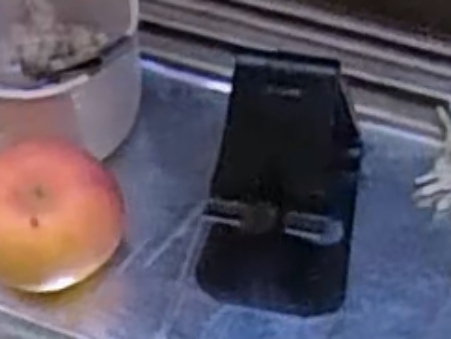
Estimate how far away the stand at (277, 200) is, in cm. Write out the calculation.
Opposite edges: (309, 56), (266, 311)
Real span ≈ 12.4 cm
Span in the image = sqrt((309 - 266)^2 + (311 - 56)^2) = 259 px
Focal length ≈ 1140 px
Depth = focal length * real span / span in the image = 1140 * 12.4 / 259 = 54.6 cm
